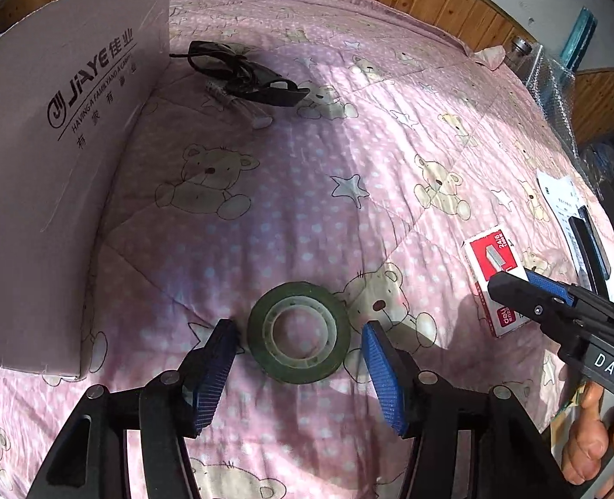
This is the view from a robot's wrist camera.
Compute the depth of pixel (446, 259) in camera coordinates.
It's roughly 15.9 cm from the lens.

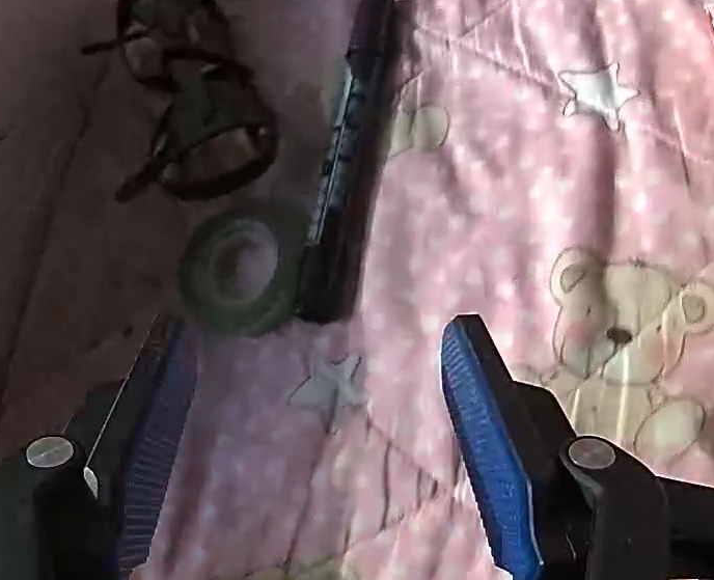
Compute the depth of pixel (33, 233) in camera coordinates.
It's roughly 26.7 cm from the lens.

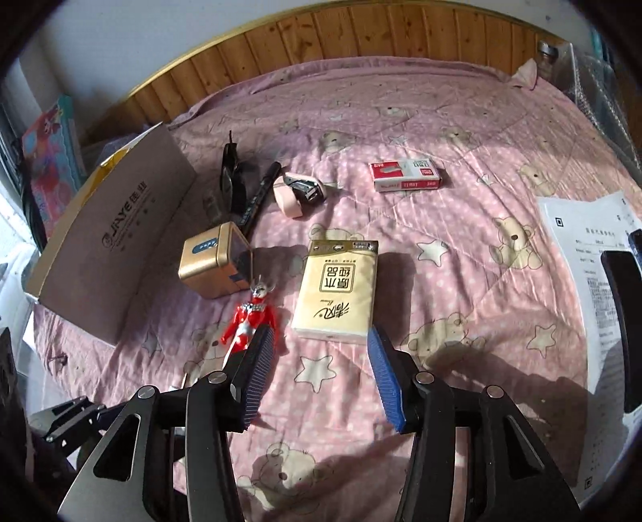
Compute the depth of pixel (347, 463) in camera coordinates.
It's roughly 11.3 cm from the lens.

